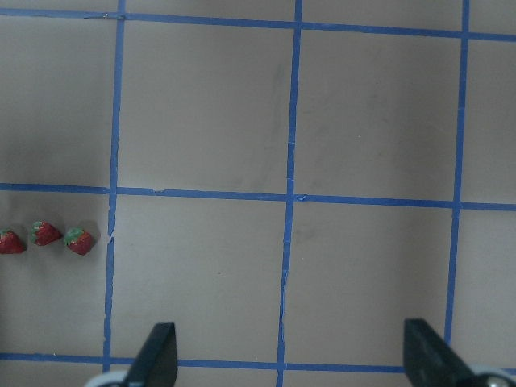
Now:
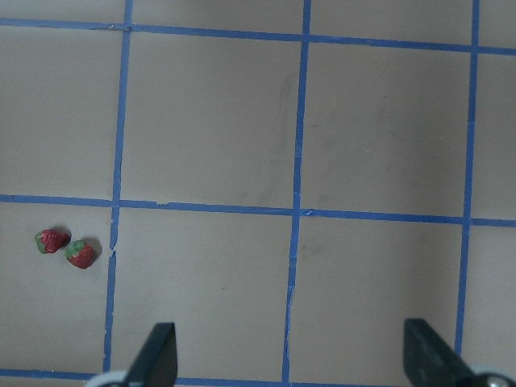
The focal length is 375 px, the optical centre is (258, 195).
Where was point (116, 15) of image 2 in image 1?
[110, 4]
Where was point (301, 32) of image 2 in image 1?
[293, 19]
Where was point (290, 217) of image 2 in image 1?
[284, 202]
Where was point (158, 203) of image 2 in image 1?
[154, 190]
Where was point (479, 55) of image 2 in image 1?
[469, 41]
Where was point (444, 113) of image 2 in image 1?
[435, 99]
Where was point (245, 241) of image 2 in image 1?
[240, 226]
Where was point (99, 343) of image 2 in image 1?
[99, 327]
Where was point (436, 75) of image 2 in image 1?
[427, 61]
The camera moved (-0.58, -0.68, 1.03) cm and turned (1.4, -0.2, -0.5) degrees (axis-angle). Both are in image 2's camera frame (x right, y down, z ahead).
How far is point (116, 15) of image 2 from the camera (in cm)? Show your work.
Same point in image 1: (110, 4)
Lens distortion: small
Corrected for the turn = (110, 4) rotated by (-1.4, 0.2, 0.5) degrees = (115, 14)
Disparity in x = 115 - 116 = -1 px, too small to triangulate
Depth ≈ 50.7 cm
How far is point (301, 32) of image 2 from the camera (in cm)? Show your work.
Same point in image 1: (293, 19)
Lens distortion: small
Corrected for the turn = (293, 19) rotated by (-1.4, 0.2, 0.5) degrees = (295, 30)
Disparity in x = 295 - 301 = -6 px, too small to triangulate
Depth ≈ 51.3 cm
